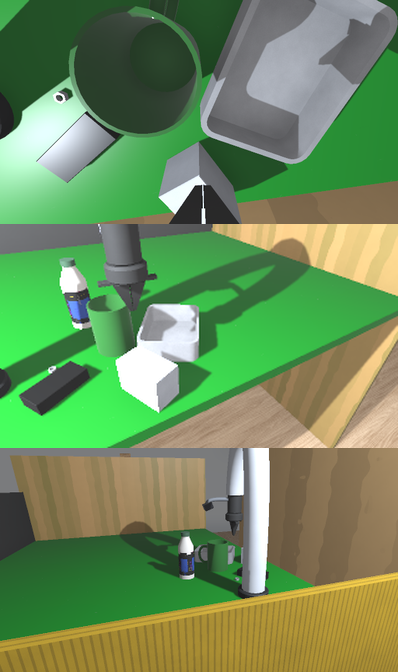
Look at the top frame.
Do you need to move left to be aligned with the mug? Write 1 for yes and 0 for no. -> 1
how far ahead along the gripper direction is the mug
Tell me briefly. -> Approximately 11.7 centimetres.
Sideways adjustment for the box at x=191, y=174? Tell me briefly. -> Close to 1.1 centimetres left.
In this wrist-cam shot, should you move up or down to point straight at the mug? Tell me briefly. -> Go up.
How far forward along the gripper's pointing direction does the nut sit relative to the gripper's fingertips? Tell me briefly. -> About 11.6 centimetres.
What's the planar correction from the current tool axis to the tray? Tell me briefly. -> 10.4 centimetres right and 5.9 centimetres up should do it.
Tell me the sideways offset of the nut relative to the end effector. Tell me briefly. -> It's 17.2 centimetres left.
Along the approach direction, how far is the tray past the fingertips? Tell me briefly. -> Approximately 12.0 centimetres.
